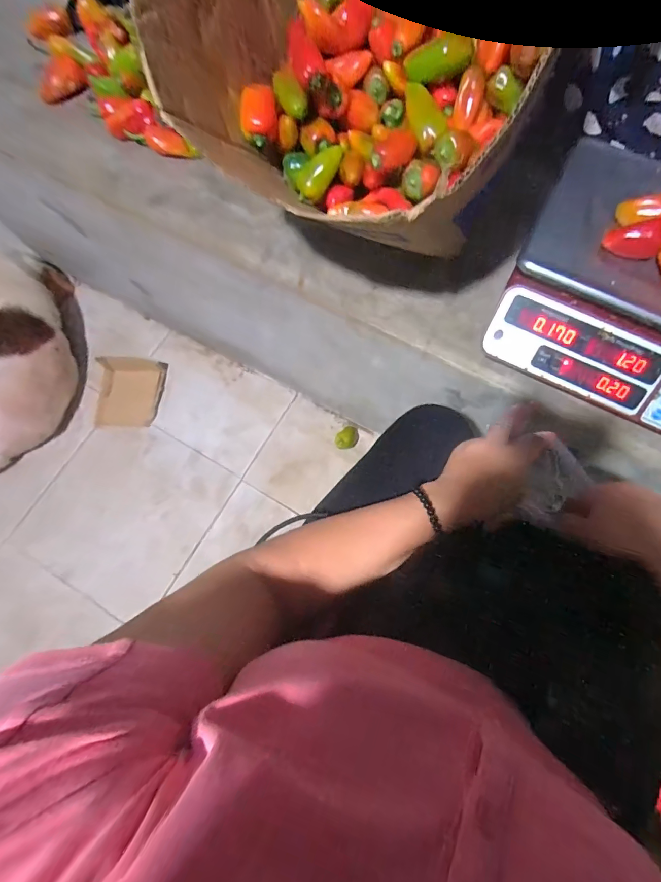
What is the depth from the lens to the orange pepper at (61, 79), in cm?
62.6
